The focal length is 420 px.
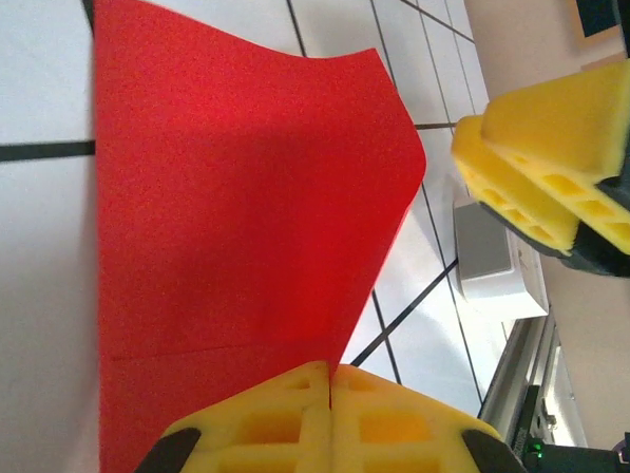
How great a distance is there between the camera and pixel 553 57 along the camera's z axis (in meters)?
0.510

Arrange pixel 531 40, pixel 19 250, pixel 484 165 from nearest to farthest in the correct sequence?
1. pixel 19 250
2. pixel 484 165
3. pixel 531 40

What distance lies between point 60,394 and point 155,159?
0.064 meters

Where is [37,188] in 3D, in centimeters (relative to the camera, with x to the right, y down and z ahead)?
(-6.2, -1.1, 9.3)

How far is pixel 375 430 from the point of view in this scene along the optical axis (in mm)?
73

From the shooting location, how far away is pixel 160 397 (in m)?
0.108

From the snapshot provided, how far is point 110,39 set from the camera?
0.113m

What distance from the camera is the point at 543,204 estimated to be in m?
0.154

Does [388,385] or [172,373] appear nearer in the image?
[388,385]

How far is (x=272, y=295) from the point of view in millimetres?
144

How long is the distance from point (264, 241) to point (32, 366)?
76 millimetres

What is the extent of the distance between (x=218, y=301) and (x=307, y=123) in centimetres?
8.3

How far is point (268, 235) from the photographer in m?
0.146

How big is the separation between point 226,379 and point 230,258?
3.7 centimetres

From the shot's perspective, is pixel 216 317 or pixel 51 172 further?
pixel 216 317

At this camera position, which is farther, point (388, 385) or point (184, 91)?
point (184, 91)

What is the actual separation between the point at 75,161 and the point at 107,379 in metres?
0.053

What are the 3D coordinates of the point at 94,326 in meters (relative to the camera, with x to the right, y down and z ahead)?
(-0.052, 0.021, 0.098)

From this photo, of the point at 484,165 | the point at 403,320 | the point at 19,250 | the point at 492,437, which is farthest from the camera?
the point at 403,320

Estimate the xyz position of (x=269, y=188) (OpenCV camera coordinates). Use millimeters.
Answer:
(-16, -17, 150)

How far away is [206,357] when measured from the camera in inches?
4.77

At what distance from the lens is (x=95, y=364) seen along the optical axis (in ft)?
0.316

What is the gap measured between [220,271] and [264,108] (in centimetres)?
6.5
